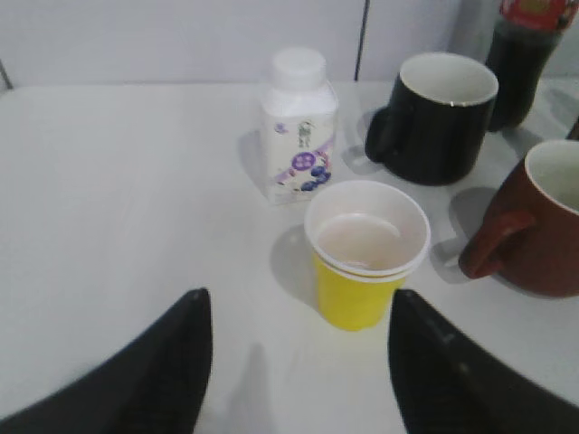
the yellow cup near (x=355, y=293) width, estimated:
6.5cm
